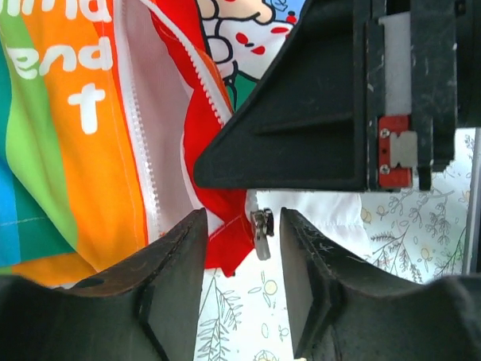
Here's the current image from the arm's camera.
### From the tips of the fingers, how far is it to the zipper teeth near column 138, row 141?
About 8.5 cm straight-line.

